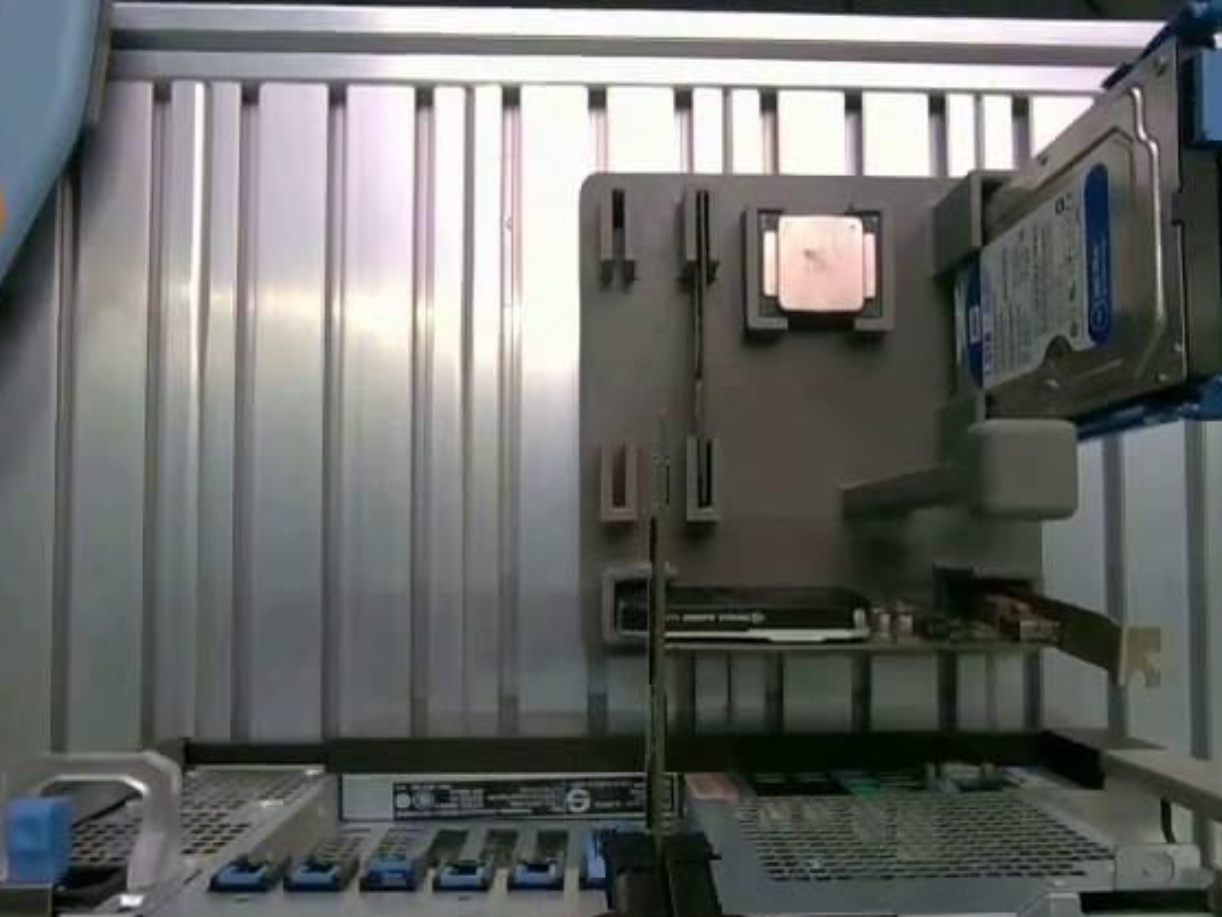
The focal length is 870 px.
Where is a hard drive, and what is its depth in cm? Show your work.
Location: (1102, 306)
Edges: (1102, 420), (1112, 85)
Size in pixels = sqrt((1112 - 1102)^2 + (420 - 85)^2) = 335 px
Physical size ≈ 10.6 cm
Distance from the camera = focal length * physical size / size in pixels = 870 * 10.6 / 335 = 27.5 cm
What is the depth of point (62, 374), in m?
0.383
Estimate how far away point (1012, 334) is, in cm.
33.3
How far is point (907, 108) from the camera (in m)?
0.401
